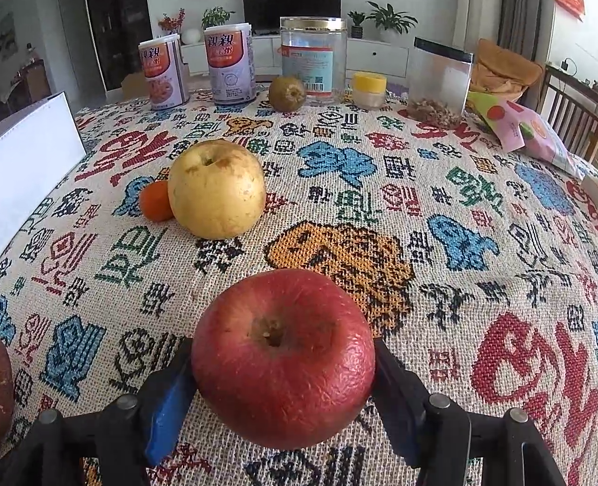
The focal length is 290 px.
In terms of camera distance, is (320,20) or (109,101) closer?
(320,20)

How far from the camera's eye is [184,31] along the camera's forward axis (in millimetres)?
2146

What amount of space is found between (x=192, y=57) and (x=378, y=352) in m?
3.04

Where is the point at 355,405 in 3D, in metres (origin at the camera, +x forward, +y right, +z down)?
(0.079, 0.018, 0.050)

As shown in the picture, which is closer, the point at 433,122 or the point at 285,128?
the point at 285,128

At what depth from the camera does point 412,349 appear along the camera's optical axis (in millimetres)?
135

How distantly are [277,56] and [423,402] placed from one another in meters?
2.80

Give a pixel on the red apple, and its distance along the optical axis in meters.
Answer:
(283, 359), 0.079 meters

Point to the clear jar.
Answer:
(314, 62)

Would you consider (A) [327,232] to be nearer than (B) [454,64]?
Yes

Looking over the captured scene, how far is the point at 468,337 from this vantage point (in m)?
0.14

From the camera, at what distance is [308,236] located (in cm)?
19.0

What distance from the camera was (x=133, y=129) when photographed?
34.3cm

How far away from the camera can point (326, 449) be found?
0.333ft

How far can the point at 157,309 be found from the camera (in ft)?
0.49

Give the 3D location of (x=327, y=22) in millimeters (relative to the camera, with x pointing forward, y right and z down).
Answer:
(293, 41, -281)

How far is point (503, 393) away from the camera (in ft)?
0.37

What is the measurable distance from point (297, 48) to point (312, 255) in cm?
29.1

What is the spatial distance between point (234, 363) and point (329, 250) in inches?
4.48
